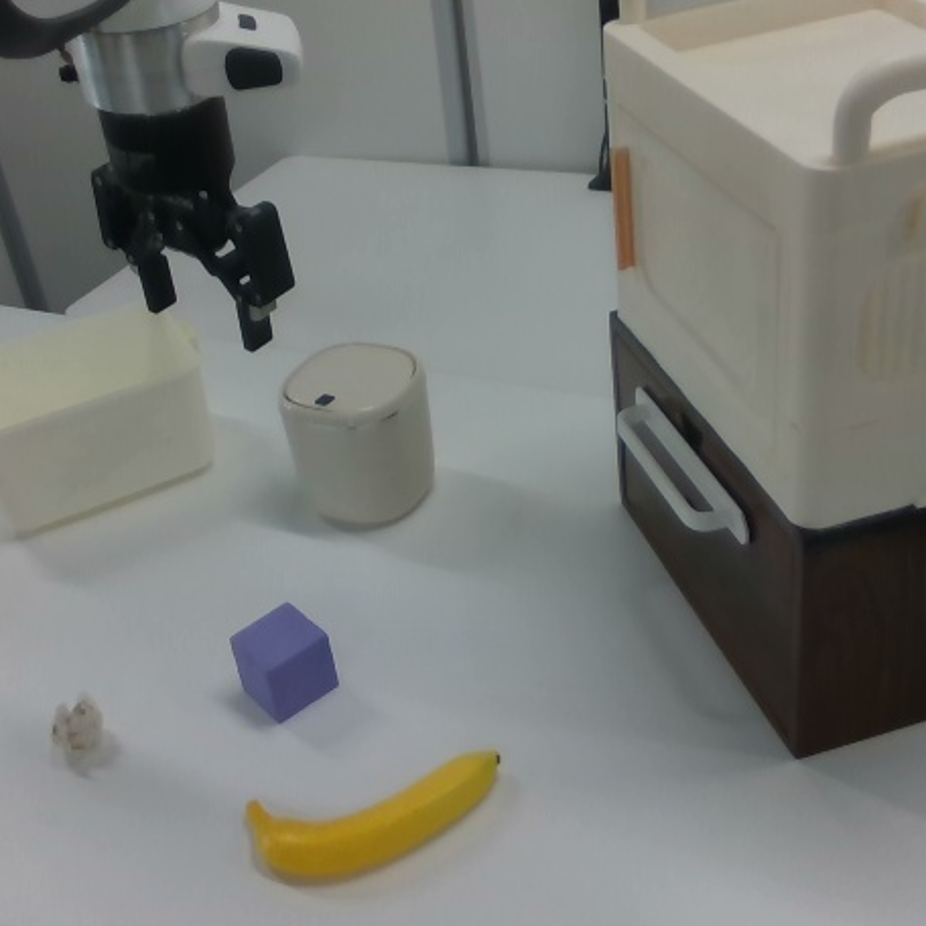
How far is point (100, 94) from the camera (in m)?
0.703
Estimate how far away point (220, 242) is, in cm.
78.2
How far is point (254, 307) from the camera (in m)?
0.788
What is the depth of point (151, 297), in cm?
84.9
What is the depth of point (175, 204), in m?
0.771
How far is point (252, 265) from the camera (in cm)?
75.6
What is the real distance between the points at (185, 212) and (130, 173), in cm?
4.5
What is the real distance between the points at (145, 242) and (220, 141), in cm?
9.9
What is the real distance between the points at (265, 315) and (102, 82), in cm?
17.7
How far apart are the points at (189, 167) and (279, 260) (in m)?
0.079
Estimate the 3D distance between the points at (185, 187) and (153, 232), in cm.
6.5
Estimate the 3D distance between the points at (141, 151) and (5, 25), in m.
0.135
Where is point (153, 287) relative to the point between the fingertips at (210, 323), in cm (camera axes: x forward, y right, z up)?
0.6, -4.0, 2.6
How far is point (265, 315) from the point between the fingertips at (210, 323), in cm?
6.1
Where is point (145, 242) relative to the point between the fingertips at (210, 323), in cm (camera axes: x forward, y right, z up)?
-3.7, -3.6, 4.9
